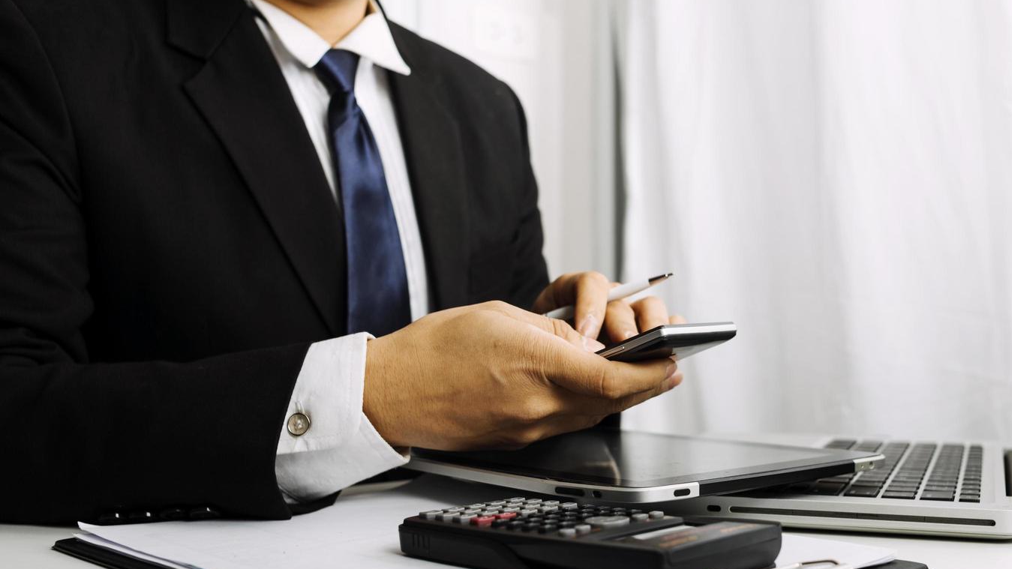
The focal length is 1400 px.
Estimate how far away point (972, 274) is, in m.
1.53
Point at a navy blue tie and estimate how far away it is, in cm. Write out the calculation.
Position in the image: (364, 207)
Endpoints: (336, 49), (387, 333)
Span in the image = sqrt((387 - 336)^2 + (333 - 49)^2) = 289 px
Real span: about 23.6 cm
Distance = focal length * real span / span in the image = 1400 * 23.6 / 289 = 114.3 cm
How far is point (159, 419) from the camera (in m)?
0.78
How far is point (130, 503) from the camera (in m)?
0.78
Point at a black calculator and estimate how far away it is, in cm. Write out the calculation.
Position in the image: (589, 543)
Endpoints: (400, 533), (778, 550)
Span in the image = sqrt((778 - 400)^2 + (550 - 533)^2) = 378 px
Real span: about 15.9 cm
Distance = focal length * real span / span in the image = 1400 * 15.9 / 378 = 58.9 cm
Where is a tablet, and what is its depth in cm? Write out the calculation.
Position in the image: (641, 466)
Endpoints: (410, 466), (879, 463)
Span in the image = sqrt((879 - 410)^2 + (466 - 463)^2) = 469 px
Real span: about 27.0 cm
Distance = focal length * real span / span in the image = 1400 * 27.0 / 469 = 80.6 cm
